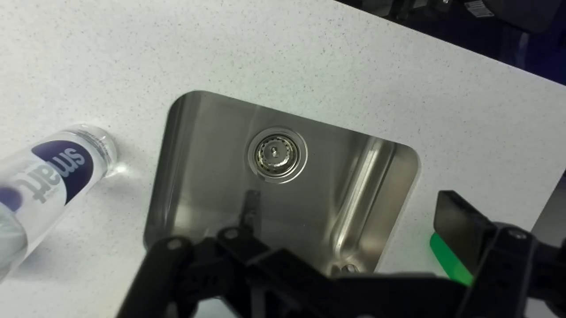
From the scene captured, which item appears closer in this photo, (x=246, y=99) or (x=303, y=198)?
(x=246, y=99)

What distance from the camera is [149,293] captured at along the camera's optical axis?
8.7 cm

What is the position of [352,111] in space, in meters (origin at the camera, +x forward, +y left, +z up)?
(0.460, -0.096, 0.070)

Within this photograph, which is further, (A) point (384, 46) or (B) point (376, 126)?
(B) point (376, 126)

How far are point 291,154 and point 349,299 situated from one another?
571 mm

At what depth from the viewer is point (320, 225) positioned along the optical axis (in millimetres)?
688

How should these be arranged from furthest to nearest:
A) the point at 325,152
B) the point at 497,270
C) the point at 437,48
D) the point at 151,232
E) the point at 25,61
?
the point at 325,152 > the point at 151,232 > the point at 437,48 > the point at 25,61 > the point at 497,270

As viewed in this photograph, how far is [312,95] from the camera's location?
1.457 feet

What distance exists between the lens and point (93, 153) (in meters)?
0.364

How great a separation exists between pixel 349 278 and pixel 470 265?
68mm

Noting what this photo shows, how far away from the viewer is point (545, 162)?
0.538 meters

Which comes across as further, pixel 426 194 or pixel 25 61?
pixel 426 194

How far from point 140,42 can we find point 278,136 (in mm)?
303

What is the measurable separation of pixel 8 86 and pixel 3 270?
0.267 metres

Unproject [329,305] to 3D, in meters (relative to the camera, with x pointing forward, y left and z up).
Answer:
(0.074, -0.010, -0.033)

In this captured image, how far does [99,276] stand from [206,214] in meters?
0.209

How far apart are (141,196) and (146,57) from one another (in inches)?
7.41

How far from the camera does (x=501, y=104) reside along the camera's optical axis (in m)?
0.493

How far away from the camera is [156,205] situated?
1.614 feet

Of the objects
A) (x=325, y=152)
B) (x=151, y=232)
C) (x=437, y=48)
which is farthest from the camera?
(x=325, y=152)

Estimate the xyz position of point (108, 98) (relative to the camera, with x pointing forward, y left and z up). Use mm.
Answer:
(405, 220, 77)

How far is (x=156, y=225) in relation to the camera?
0.565 m

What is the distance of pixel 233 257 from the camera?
0.343 ft
